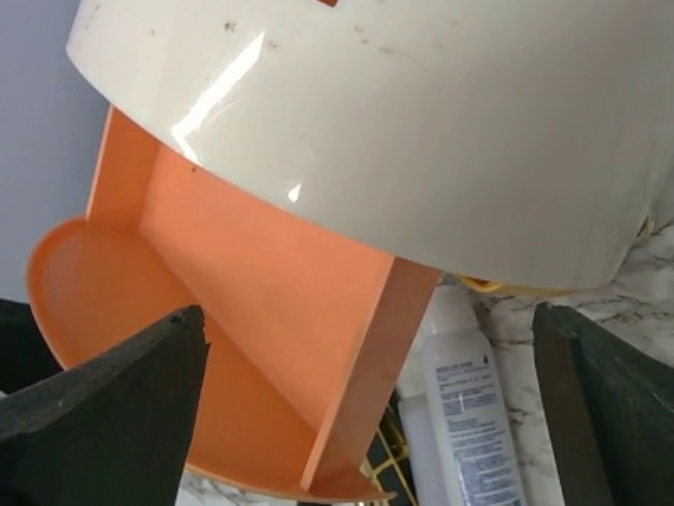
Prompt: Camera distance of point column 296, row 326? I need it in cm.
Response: Approximately 25.9 cm.

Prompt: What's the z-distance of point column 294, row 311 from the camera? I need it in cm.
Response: Approximately 26.0 cm.

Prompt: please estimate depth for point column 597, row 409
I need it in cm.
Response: Approximately 10.5 cm.

